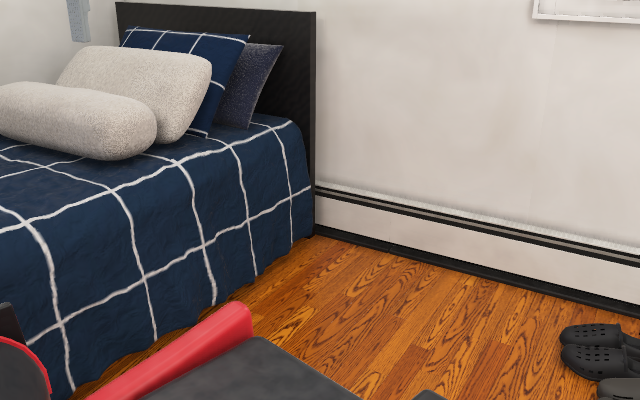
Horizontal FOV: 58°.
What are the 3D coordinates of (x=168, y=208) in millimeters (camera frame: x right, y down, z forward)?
(-480, 27, 1845)

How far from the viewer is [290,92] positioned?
8.068 ft

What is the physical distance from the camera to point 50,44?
8.668 feet

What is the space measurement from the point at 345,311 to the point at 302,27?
1.128 meters

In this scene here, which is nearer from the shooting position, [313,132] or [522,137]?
[522,137]

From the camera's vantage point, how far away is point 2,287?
1403 millimetres

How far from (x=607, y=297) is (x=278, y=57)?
159.2cm

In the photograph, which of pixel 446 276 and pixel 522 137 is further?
pixel 446 276

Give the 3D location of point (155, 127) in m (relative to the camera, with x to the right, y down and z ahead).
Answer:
(-0.555, -0.244, 1.963)

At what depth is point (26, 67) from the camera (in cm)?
256.5

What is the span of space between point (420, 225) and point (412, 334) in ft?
1.848

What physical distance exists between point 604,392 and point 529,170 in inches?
32.83

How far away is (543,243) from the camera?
222.3 centimetres

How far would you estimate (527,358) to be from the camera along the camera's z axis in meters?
1.865

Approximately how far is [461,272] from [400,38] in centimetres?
96.8

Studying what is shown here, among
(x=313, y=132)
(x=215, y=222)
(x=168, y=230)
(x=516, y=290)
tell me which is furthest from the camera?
(x=313, y=132)

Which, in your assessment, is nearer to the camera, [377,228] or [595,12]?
[595,12]

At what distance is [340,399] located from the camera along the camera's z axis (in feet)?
2.975

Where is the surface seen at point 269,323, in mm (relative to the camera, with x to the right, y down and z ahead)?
(-176, 432, 2035)

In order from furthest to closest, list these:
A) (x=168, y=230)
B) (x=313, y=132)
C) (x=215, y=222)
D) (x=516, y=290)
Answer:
(x=313, y=132), (x=516, y=290), (x=215, y=222), (x=168, y=230)

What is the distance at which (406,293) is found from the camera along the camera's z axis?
7.315ft

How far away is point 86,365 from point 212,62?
1.191 meters

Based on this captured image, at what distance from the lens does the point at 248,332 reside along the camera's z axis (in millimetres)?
1073
